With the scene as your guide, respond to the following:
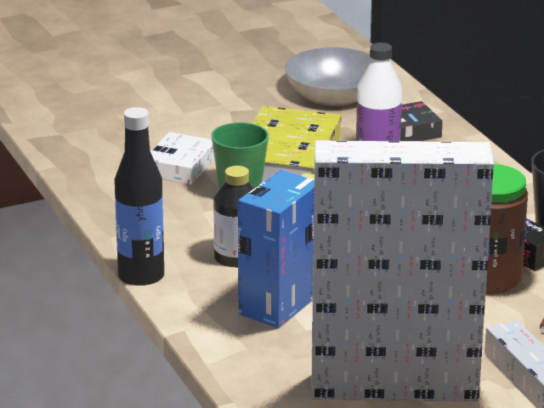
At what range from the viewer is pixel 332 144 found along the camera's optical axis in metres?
2.238

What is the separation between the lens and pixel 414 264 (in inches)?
89.07

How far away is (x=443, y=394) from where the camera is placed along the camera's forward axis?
2346 millimetres

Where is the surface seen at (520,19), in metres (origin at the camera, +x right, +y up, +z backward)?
(0.492, 0.366, -3.999)

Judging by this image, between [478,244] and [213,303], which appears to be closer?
[478,244]

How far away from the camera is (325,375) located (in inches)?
91.93

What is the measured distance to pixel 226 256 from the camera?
8.572 ft

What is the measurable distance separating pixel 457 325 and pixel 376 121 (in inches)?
21.18

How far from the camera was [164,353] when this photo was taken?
2478 millimetres

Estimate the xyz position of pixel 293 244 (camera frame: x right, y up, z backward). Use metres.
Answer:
(0.026, -0.049, -2.461)

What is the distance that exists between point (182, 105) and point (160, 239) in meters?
0.514

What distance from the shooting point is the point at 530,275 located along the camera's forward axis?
8.536ft

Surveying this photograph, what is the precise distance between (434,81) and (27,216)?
85.1 centimetres

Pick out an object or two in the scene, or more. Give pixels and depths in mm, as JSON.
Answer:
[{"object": "bowl", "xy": [327, 74], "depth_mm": 3106}, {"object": "cup", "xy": [240, 150], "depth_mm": 2715}]

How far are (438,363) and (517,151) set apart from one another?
1871 millimetres

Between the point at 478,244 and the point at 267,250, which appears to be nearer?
the point at 478,244

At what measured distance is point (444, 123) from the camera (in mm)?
2988

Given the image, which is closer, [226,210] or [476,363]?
[476,363]
